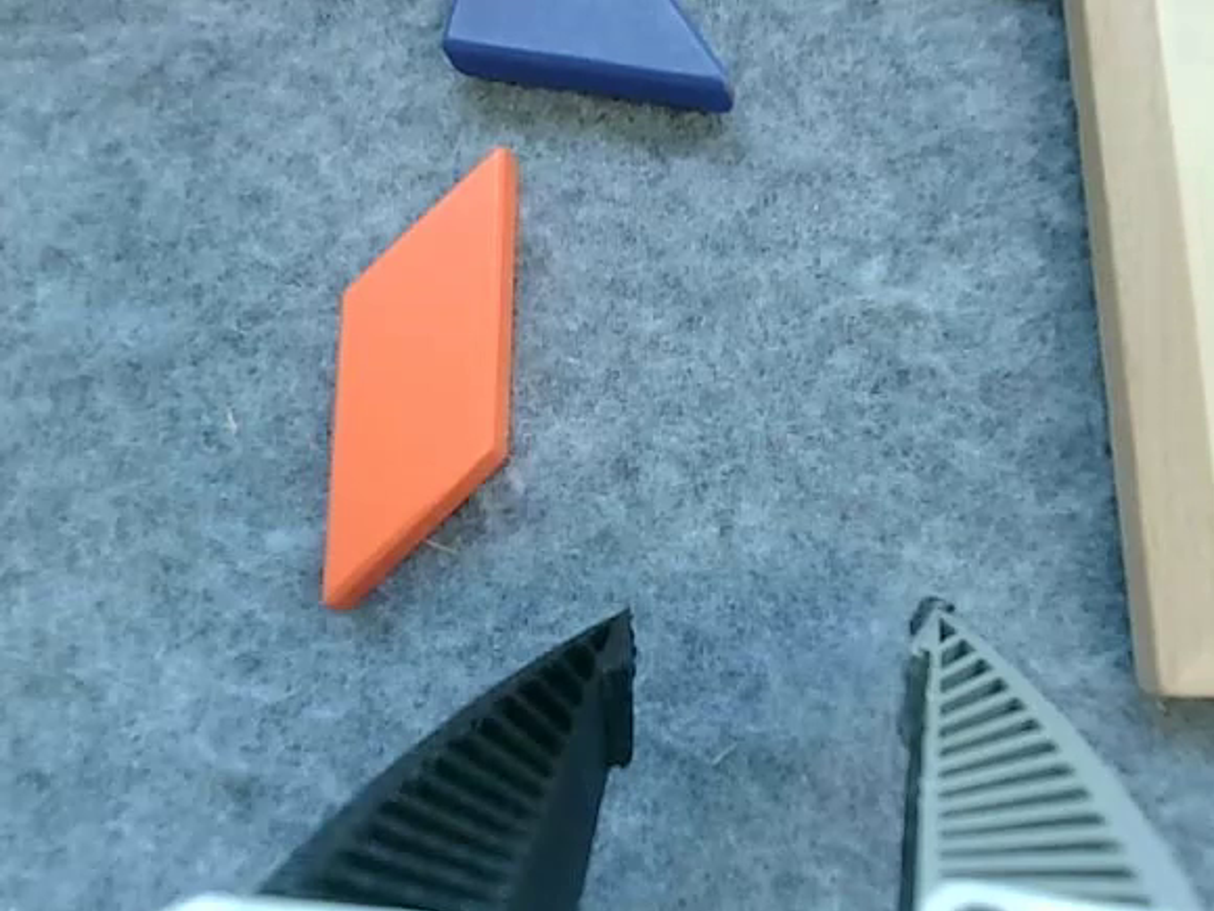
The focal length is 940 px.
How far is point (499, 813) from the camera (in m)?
0.090
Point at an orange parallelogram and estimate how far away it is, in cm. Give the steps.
Location: (417, 375)
Edge pixels: (338, 374), (512, 384)
Span in the image = √((512 − 338)² + (384 − 374)²) = 174 px
Actual span ≈ 2.6 cm
Distance = focal length × actual span ÷ span in the image = 940 × 2.6 ÷ 174 = 14.0 cm
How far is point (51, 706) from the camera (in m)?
0.148
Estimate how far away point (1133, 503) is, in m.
0.127
